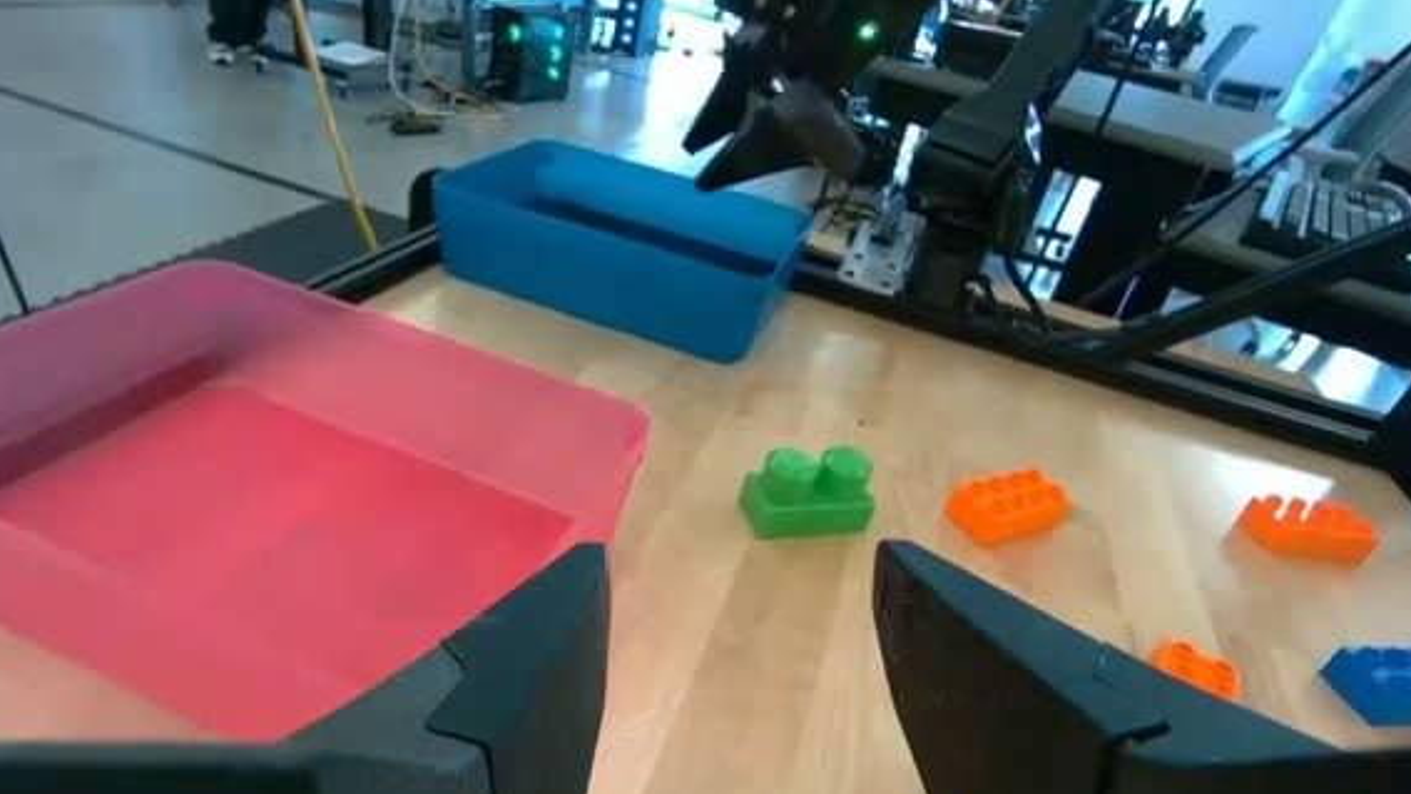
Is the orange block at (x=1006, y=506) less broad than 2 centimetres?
no
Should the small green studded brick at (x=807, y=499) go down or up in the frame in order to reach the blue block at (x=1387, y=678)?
down
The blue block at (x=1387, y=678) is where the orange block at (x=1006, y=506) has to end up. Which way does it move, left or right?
right
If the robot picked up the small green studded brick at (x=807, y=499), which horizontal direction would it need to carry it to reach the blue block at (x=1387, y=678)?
right
